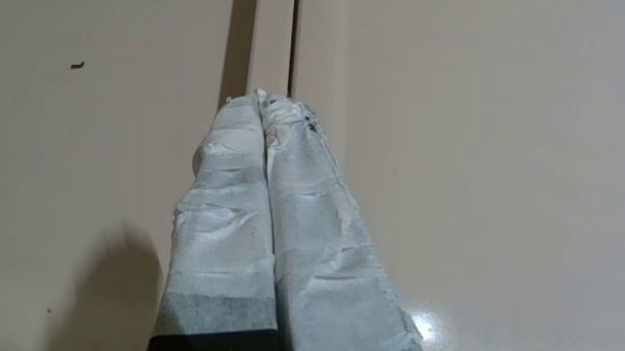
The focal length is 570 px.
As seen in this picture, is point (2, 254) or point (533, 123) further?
point (533, 123)

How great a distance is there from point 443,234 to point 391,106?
55mm

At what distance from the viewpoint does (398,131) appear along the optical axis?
9.27 inches

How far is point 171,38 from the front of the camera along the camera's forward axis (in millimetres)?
241

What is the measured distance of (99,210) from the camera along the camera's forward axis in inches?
8.17

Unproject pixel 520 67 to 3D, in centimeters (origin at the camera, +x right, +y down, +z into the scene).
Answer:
(8.7, -4.7, 25.8)

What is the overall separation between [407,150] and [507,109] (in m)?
0.048

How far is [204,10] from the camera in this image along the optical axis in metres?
0.249

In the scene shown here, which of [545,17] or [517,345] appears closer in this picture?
[517,345]

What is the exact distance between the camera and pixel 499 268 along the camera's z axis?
222mm

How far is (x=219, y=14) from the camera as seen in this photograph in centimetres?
24.9

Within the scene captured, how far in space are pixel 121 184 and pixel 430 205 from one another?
0.120 metres

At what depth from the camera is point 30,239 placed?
0.649 ft

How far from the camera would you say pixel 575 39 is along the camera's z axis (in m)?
0.269

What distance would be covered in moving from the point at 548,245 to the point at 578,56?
9.0cm

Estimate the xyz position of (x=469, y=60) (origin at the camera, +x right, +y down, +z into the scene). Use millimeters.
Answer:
(66, -50, 255)

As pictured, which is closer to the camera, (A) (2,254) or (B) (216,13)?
(A) (2,254)

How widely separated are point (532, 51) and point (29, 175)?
8.67 inches

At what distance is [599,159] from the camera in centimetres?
24.7

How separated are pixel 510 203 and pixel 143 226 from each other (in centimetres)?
14.1

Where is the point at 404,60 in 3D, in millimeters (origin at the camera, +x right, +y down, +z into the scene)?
(38, -49, 250)
